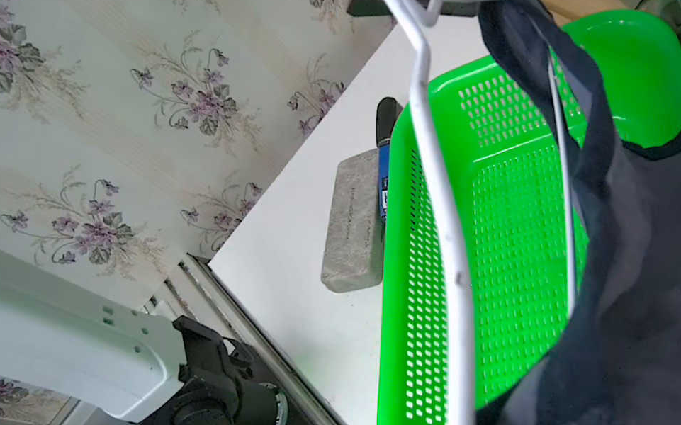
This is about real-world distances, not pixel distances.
Query: Any idea how far the spot at pixel (x=547, y=176) is from the spot at pixel (x=227, y=316)?
Result: approximately 42.5 cm
Query: How far from the camera would you say the spot at pixel (x=32, y=360) is?
Result: approximately 34.3 cm
Query: Does the spot at pixel (x=232, y=132) fall at a range of less than 100 cm from the camera? (Y/N)
Result: Y
Query: Guess how far the spot at pixel (x=547, y=176) is from the lens.
Result: approximately 45.8 cm
Query: Estimate how far from the lens the spot at pixel (x=227, y=316) is.
Result: approximately 64.4 cm
Query: For the spot at pixel (x=64, y=105) and the spot at pixel (x=40, y=360), which is farther from the camera?
Result: the spot at pixel (x=64, y=105)
